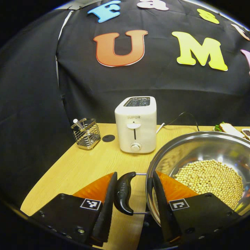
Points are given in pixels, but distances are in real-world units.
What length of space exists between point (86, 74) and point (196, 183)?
2.317ft

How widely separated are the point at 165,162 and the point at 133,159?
0.429 ft

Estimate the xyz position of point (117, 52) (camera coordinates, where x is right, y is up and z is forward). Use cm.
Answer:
(-5.9, 44.8, 47.8)

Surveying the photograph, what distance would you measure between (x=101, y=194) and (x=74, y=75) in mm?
684

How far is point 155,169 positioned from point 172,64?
584 millimetres

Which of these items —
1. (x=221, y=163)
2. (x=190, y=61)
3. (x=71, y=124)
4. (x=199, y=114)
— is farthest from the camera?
(x=71, y=124)

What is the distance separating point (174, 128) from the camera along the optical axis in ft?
1.558

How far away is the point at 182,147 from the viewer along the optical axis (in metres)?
0.210

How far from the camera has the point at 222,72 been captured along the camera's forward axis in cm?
40.1

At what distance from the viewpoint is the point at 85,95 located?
2.013 feet

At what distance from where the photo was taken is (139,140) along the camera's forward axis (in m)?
0.311

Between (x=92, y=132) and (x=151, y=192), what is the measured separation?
0.324 m

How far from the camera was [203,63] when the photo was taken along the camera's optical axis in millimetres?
421

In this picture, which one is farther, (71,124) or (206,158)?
(71,124)

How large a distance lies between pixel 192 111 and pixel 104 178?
631mm

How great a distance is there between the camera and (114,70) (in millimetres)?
528

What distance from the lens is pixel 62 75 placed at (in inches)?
21.80

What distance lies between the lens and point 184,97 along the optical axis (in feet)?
1.763

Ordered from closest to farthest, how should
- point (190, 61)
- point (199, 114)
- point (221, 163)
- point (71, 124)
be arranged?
point (221, 163), point (190, 61), point (199, 114), point (71, 124)

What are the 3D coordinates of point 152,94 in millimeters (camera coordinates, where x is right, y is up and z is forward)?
(147, 189, 562)

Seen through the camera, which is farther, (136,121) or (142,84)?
(142,84)

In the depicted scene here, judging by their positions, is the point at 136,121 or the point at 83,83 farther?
the point at 83,83

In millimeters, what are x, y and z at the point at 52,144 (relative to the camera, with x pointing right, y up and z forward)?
(-448, -129, 563)
